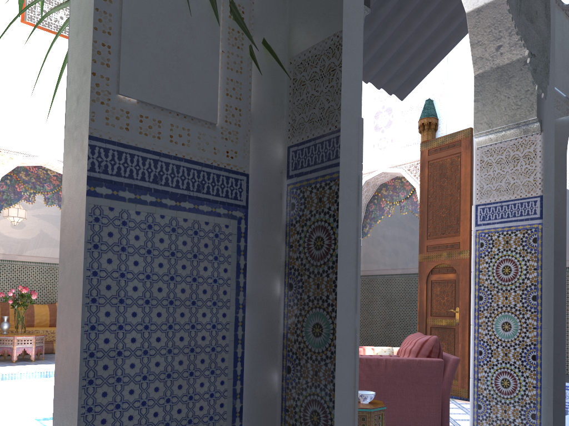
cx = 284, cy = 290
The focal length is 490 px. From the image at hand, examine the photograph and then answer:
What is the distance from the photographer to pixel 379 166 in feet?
17.7

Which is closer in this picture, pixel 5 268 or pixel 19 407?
pixel 19 407

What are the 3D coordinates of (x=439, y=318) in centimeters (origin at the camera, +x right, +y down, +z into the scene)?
(149, 27, 467)

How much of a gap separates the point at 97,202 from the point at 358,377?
708mm

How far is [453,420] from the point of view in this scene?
147 inches

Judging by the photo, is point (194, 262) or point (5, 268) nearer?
point (194, 262)

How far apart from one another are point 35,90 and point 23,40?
1.68 ft

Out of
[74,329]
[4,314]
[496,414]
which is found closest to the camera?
[74,329]

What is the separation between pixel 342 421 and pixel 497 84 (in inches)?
64.8

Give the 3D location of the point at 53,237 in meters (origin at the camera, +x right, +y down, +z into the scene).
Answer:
(-3.55, -0.80, 7.49)

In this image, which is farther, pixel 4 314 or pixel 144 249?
pixel 4 314

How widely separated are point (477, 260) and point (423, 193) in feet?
9.73

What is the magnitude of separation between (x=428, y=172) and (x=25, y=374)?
465 centimetres

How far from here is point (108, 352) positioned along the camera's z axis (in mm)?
1058

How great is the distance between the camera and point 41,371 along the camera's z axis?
5229mm

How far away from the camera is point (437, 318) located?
4.70 m

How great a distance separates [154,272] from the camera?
113 centimetres

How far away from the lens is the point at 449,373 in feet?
9.99

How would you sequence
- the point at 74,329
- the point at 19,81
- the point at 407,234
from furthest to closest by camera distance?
the point at 407,234
the point at 19,81
the point at 74,329

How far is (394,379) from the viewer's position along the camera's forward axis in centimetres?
300

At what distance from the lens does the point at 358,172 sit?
1.17 metres

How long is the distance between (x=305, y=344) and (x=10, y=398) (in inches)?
149

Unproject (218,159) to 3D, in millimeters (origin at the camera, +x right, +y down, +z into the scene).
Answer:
(-169, -334, 1247)
